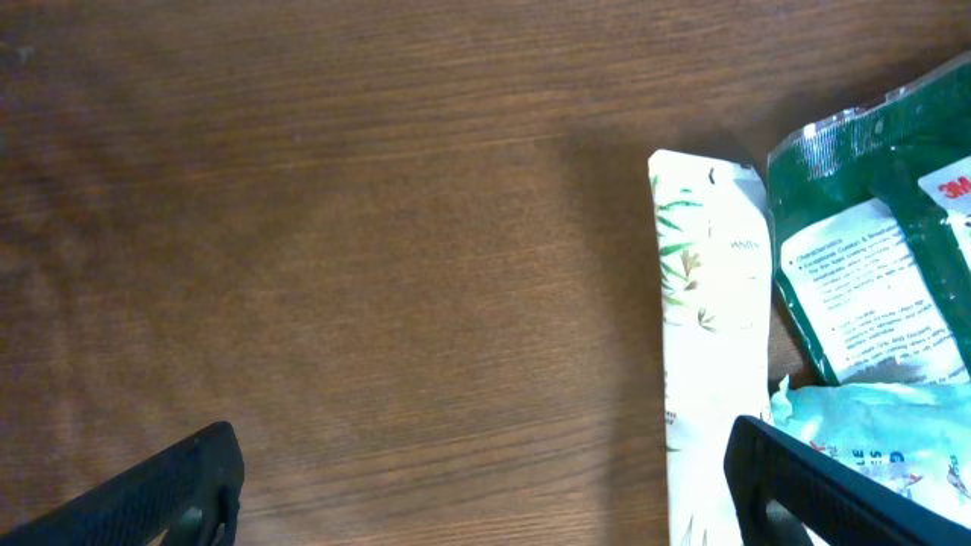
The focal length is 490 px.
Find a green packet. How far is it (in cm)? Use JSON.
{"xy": [871, 169], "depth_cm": 22.3}
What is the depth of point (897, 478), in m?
0.190
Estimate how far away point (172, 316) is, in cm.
24.0
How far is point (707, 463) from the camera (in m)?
0.211
